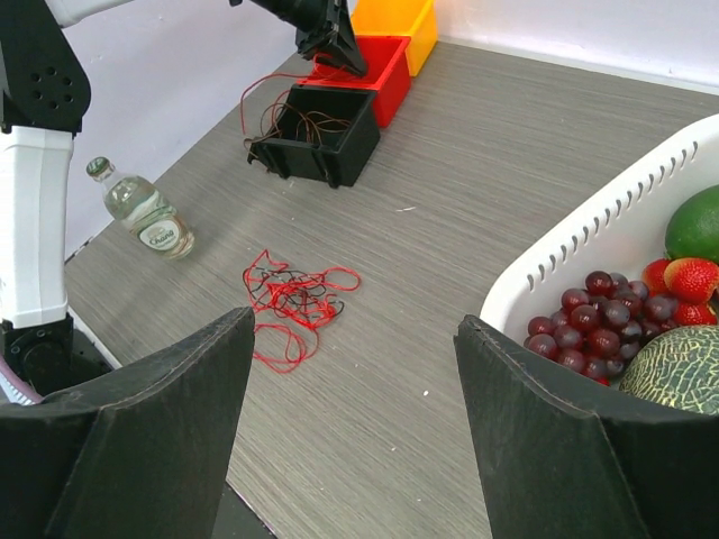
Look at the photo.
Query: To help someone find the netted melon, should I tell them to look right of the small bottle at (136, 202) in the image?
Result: Yes.
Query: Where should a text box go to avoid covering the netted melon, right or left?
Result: Left.
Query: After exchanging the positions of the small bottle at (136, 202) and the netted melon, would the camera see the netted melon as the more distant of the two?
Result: Yes.
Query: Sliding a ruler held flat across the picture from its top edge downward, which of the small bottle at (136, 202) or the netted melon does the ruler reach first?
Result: The small bottle.
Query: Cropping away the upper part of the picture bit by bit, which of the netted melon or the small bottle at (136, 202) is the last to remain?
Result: The netted melon.
